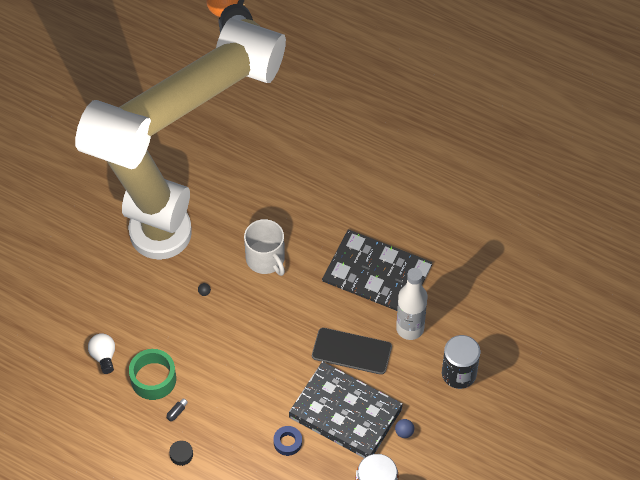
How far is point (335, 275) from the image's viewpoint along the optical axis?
3977 millimetres

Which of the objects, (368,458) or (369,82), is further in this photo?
(369,82)

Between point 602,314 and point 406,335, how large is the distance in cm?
42.8

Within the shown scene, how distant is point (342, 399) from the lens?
3.80 meters

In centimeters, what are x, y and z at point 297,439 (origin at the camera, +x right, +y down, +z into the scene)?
(-4.6, 41.0, 376.9)

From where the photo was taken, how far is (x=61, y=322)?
3.93 metres

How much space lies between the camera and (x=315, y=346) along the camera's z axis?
3.89 m

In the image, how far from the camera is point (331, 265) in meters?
3.99

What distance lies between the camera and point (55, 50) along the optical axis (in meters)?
4.30

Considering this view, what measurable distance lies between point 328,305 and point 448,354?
1.054 ft

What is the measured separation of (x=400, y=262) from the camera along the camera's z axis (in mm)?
3993

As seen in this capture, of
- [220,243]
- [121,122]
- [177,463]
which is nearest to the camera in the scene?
[121,122]

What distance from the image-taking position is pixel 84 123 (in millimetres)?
3475

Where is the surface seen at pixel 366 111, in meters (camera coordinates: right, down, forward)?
(0.107, -0.295, 4.210)

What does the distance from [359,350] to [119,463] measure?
558mm

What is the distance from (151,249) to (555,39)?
43.14 inches

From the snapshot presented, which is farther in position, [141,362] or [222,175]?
[222,175]
